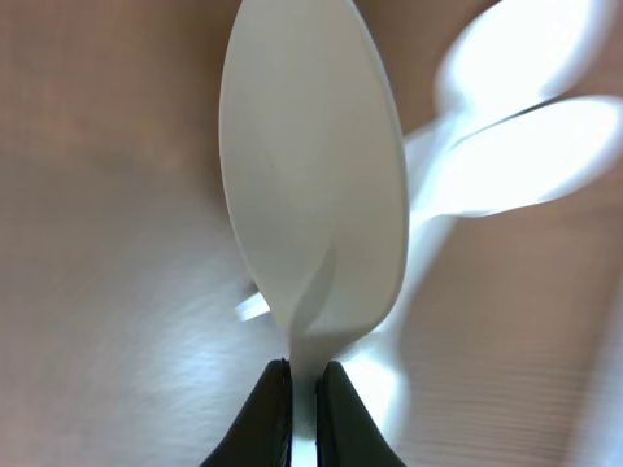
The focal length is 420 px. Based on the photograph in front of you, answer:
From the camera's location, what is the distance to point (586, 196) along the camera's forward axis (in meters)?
0.21

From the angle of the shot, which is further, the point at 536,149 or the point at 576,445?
the point at 576,445

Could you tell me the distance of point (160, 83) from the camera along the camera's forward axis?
0.18 meters

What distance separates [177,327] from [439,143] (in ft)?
0.48

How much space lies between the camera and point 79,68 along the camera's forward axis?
0.566 ft

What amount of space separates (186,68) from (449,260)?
0.15 metres

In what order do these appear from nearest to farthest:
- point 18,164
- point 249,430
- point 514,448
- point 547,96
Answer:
point 249,430
point 18,164
point 547,96
point 514,448

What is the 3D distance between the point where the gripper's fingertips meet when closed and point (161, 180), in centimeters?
12.2

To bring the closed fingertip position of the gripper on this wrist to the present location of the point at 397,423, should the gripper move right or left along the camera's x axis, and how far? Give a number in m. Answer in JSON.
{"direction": "right", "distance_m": 0.047}

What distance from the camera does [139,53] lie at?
175 millimetres

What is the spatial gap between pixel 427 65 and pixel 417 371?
146mm

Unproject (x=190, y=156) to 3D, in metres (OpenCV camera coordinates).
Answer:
(-0.053, -0.034, 0.183)

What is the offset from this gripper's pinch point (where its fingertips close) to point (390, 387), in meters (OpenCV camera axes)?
(0.043, 0.042, 0.115)

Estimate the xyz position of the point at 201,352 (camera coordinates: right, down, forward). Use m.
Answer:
(-0.051, 0.056, 0.195)

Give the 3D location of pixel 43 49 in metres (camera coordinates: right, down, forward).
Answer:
(-0.111, -0.076, 0.170)

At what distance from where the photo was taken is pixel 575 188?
20.8 cm

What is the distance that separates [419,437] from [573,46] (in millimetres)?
204

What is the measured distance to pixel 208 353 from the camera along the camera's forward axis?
19.6 centimetres

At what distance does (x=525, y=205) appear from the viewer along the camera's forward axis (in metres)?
0.20

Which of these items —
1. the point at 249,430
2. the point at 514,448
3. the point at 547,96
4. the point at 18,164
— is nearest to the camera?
the point at 249,430

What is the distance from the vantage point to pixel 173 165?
7.19 inches

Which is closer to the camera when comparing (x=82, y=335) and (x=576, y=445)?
(x=82, y=335)

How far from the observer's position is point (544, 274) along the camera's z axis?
0.21 metres

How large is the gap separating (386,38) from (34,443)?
0.807 feet

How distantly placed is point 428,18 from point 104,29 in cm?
14.0

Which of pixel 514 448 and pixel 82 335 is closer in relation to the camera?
pixel 82 335

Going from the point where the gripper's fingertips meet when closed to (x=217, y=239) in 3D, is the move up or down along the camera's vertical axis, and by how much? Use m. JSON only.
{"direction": "up", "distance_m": 0.031}
